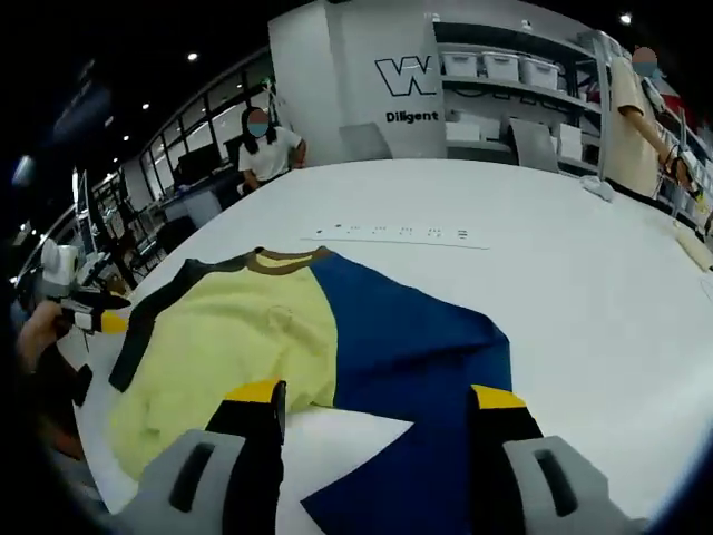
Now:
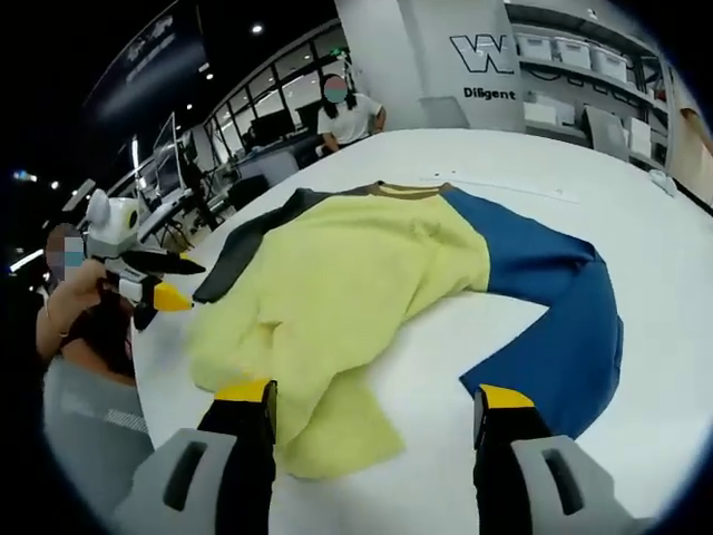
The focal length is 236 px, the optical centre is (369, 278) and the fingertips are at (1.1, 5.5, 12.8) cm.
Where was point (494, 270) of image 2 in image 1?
[342, 379]
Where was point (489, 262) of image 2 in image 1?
[336, 369]
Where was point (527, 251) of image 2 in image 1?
[393, 344]
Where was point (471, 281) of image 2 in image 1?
[314, 396]
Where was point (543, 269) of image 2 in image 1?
[410, 370]
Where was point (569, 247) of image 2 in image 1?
[455, 331]
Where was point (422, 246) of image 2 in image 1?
[275, 344]
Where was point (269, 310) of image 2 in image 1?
[155, 411]
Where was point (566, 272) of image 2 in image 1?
[445, 369]
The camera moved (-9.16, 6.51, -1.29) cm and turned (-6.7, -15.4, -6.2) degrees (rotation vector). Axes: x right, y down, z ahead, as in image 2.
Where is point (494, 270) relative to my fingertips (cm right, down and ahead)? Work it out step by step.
Match in image 1: (342, 379)
Lens distortion: too large to triangulate
Depth by eye ≈ 18.8 cm
Right of the camera ≈ 11.0 cm
Down from the camera ≈ -0.8 cm
From the fingertips = (right, down, depth) - fingertips = (11.0, -0.8, 18.8) - (1.1, 5.5, 12.8) = (9.9, -6.3, 6.0) cm
Would closing now pinch that exact spot? no
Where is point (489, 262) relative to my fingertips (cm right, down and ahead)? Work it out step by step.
Match in image 1: (336, 369)
Lens distortion: too large to triangulate
Depth by eye ≈ 19.4 cm
Right of the camera ≈ 10.9 cm
Down from the camera ≈ -1.5 cm
From the fingertips = (right, down, depth) - fingertips = (10.9, -1.5, 19.4) - (1.1, 5.5, 12.8) = (9.8, -7.0, 6.6) cm
Would closing now pinch that exact spot? no
